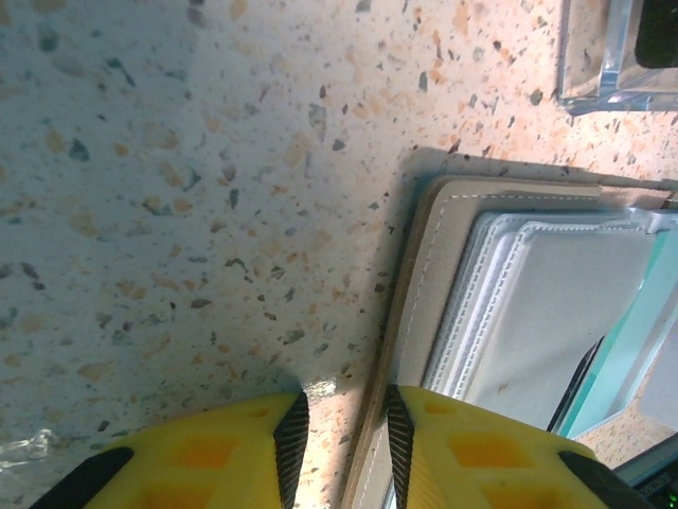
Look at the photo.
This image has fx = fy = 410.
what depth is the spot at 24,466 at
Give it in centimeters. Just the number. 6.5
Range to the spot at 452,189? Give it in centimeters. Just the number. 7.7
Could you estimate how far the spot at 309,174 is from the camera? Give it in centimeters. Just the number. 6.8
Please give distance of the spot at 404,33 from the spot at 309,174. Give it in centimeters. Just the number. 2.7
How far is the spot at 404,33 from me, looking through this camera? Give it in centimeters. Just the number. 6.5
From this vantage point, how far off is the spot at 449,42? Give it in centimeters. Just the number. 7.0
